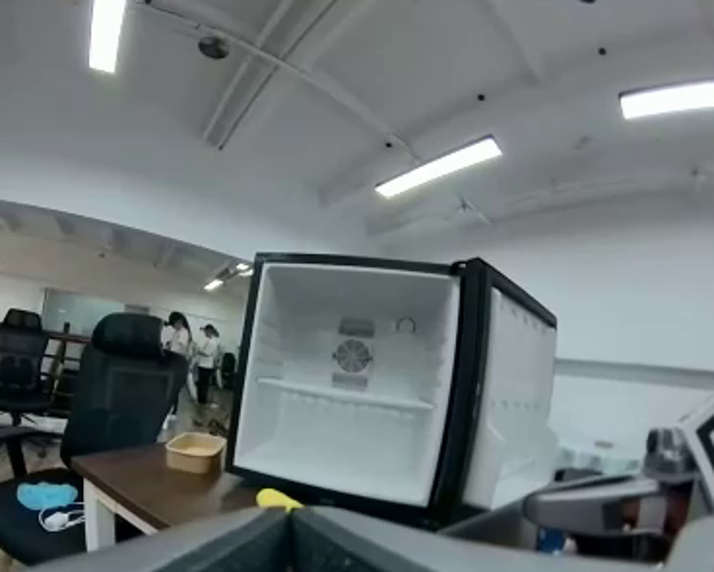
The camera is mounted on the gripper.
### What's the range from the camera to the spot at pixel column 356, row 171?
around 384.1 centimeters

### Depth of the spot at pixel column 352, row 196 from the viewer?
around 409.3 centimeters

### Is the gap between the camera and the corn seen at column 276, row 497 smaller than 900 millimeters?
yes

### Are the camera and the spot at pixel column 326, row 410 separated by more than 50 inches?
no

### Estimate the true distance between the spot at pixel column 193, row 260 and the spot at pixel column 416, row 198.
around 368.5 centimeters

